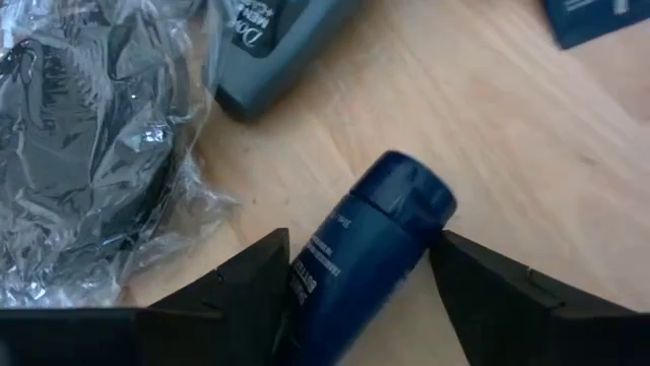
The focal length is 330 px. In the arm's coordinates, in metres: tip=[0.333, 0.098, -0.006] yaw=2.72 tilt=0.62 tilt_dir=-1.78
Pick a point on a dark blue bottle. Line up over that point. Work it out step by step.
Dark blue bottle: pixel (371, 244)
Going straight down, the gripper lands at: (357, 241)
Error right in the image ≈ 0.004 m
Error up in the image ≈ -0.002 m
Image right, in the arm's axes = (cos(yaw), sin(yaw)) = (cos(2.72), sin(2.72)) = (-0.912, 0.409)
Image up, in the arm's axes = (-sin(yaw), cos(yaw)) = (-0.409, -0.912)
Move = error right × image right + error up × image up = 0.004 × (-0.912, 0.409) + (-0.002) × (-0.409, -0.912) = (-0.003, 0.003) m
Target = tip + move = (0.333, 0.098) + (-0.003, 0.003) = (0.330, 0.101) m
Length of the move = √((-0.003)² + 0.003²) = 0.004 m
Lined up before moving (within 0.02 m)? 0.004 < 0.02, so yes
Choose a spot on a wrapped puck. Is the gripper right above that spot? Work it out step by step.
Wrapped puck: pixel (82, 133)
Going straight down, the gripper lands at: (357, 241)
Error right in the image ≈ -0.089 m
Error up in the image ≈ 0.034 m
Image right, in the arm's axes = (cos(yaw), sin(yaw)) = (cos(2.72), sin(2.72)) = (-0.912, 0.409)
Image up, in the arm's axes = (-sin(yaw), cos(yaw)) = (-0.409, -0.912)
Move = error right × image right + error up × image up = -0.089 × (-0.912, 0.409) + 0.034 × (-0.409, -0.912) = (0.067, -0.067) m
Target = tip + move = (0.333, 0.098) + (0.067, -0.067) = (0.400, 0.031) m
Length of the move = √(0.067² + (-0.067)²) = 0.095 m
Lined up (within 0.02 m)? 0.095 ≥ 0.02, so no
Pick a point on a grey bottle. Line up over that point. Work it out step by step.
Grey bottle: pixel (275, 42)
Going straight down, the gripper lands at: (357, 241)
Error right in the image ≈ -0.025 m
Error up in the image ≈ 0.066 m
Image right, in the arm's axes = (cos(yaw), sin(yaw)) = (cos(2.72), sin(2.72)) = (-0.912, 0.409)
Image up, in the arm's axes = (-sin(yaw), cos(yaw)) = (-0.409, -0.912)
Move = error right × image right + error up × image up = -0.025 × (-0.912, 0.409) + 0.066 × (-0.409, -0.912) = (-0.004, -0.070) m
Target = tip + move = (0.333, 0.098) + (-0.004, -0.070) = (0.329, 0.028) m
Length of the move = √((-0.004)² + (-0.070)²) = 0.070 m
Lined up before moving (within 0.02 m)? 0.070 ≥ 0.02, so no
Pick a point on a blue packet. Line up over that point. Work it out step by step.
Blue packet: pixel (599, 15)
Going straight down, the gripper lands at: (357, 241)
Error right in the image ≈ 0.084 m
Error up in the image ≈ 0.076 m
Image right, in the arm's axes = (cos(yaw), sin(yaw)) = (cos(2.72), sin(2.72)) = (-0.912, 0.409)
Image up, in the arm's axes = (-sin(yaw), cos(yaw)) = (-0.409, -0.912)
Move = error right × image right + error up × image up = 0.084 × (-0.912, 0.409) + 0.076 × (-0.409, -0.912) = (-0.108, -0.035) m
Target = tip + move = (0.333, 0.098) + (-0.108, -0.035) = (0.225, 0.063) m
Length of the move = √((-0.108)² + (-0.035)²) = 0.114 m
Lined up before moving (within 0.02 m)? 0.114 ≥ 0.02, so no
